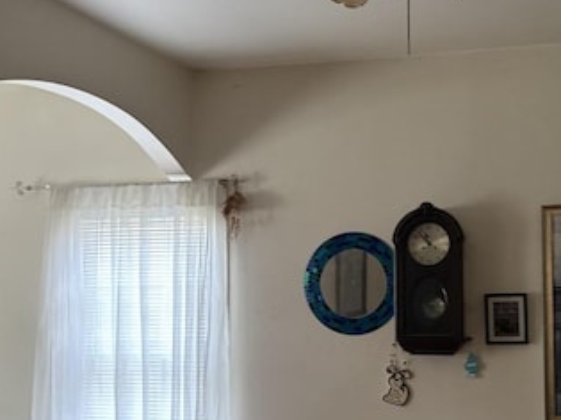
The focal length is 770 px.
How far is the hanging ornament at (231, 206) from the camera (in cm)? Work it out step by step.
Edge pixels: (232, 177), (234, 235)
Actual size ≈ 26.2 cm
Size in pixels = √((234 - 232)² + (235 - 177)²) = 58 px
Distance from the camera = focal length · actual size / size in pixels = 770 · 26.2 / 58 = 347.8 cm
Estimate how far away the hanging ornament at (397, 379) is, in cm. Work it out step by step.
Edge pixels: (399, 347), (392, 405)
Actual size ≈ 24.8 cm
Size in pixels = √((399 - 392)² + (405 - 347)²) = 58 px
Distance from the camera = focal length · actual size / size in pixels = 770 · 24.8 / 58 = 329.2 cm
